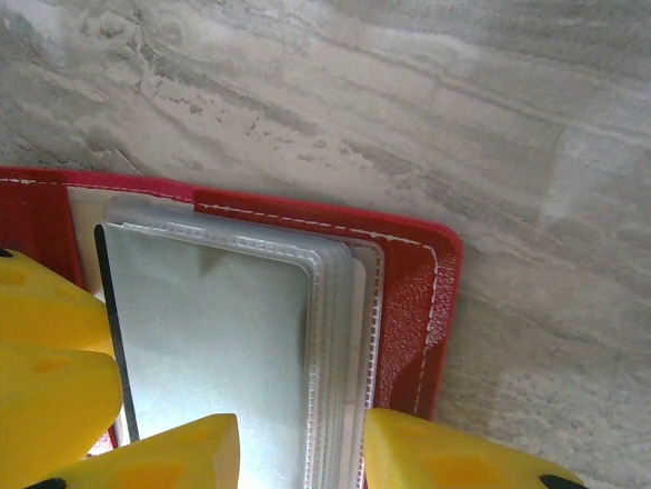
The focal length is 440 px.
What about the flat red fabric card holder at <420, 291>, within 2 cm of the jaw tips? nope
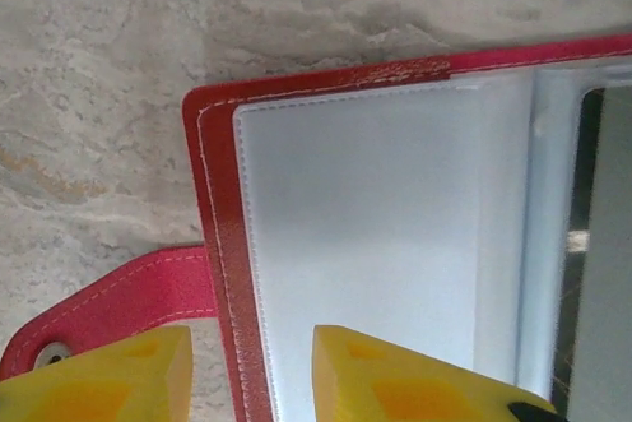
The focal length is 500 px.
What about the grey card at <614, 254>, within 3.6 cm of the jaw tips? nope
